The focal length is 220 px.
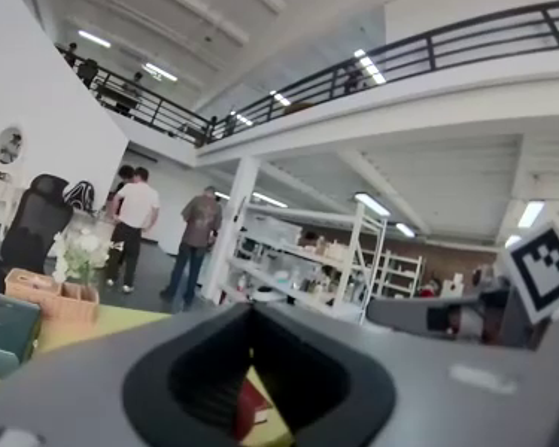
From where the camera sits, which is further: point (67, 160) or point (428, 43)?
point (67, 160)

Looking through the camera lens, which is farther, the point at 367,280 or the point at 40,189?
the point at 367,280

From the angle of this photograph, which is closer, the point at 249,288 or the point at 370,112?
the point at 370,112

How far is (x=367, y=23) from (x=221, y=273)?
5857mm

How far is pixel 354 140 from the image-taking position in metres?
2.243

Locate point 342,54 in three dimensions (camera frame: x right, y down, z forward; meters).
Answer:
(1.730, -4.210, 4.735)

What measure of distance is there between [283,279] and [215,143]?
330.6 centimetres

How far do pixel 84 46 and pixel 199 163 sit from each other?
20.064ft

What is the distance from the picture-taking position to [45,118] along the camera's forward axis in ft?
6.445

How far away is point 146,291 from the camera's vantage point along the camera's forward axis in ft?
9.137

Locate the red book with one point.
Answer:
[254, 404]

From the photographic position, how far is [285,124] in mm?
2876

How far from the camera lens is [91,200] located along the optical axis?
99.31 inches

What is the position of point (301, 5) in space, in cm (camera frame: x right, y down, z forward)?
(70.5, -495.3, 378.3)

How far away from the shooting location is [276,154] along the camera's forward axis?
3.145 metres

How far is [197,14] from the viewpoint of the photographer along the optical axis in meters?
4.093

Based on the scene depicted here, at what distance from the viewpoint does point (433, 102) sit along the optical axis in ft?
5.316

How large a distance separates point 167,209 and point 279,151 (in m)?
4.280
